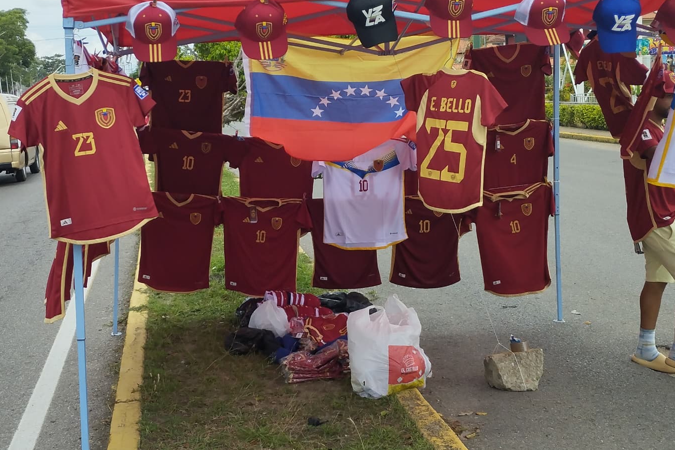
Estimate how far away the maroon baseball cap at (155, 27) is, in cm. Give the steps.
Edge pixels: (152, 0), (152, 62)
Real size: about 30.8 cm
Size in the image = 62 - 0 = 62 px
Focal length: about 830 px
Depth = focal length * real size / size in the image = 830 * 30.8 / 62 = 412.3 cm
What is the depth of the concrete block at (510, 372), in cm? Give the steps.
Edge pixels: (484, 369), (543, 369)
Real size: about 36.8 cm
Size in the image = 543 - 484 = 59 px
Depth = focal length * real size / size in the image = 830 * 36.8 / 59 = 517.7 cm
